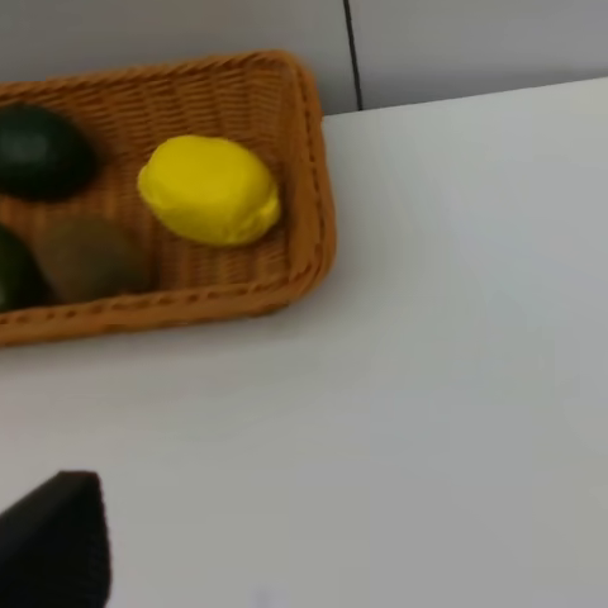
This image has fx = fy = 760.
Question: How far do I shift left or right to line up with the lemon near column 212, row 190?
Answer: Roughly 9.3 centimetres to the left.

Question: How far ahead, along the approach direction, is the orange-tan basket near column 313, row 190 from the gripper fingers?
Answer: Roughly 33.8 centimetres ahead of the tips.

Question: Does the orange-tan basket near column 313, row 190 lie left or right of the jaws?
Answer: Going by the photo, left.

Question: I'd like the distance from the camera to the lemon near column 212, row 190.
Answer: Approximately 44.1 centimetres.

